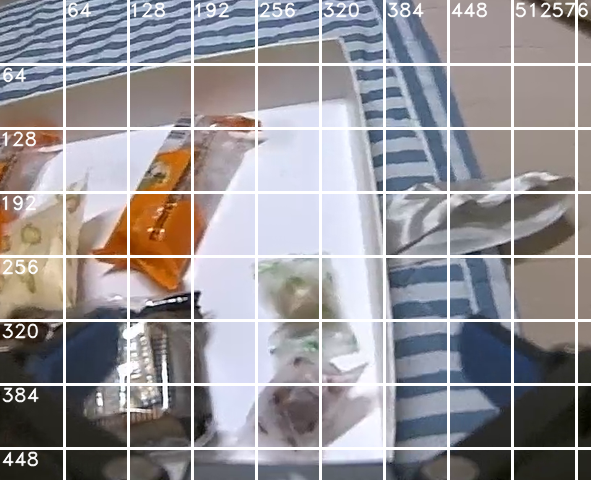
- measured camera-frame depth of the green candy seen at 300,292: 27 cm
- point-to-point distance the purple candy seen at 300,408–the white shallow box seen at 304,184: 15 cm
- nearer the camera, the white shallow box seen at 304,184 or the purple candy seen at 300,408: The purple candy
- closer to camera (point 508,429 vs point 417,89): Point 508,429
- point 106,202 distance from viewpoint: 36 cm
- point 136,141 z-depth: 39 cm
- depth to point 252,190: 34 cm
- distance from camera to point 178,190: 31 cm
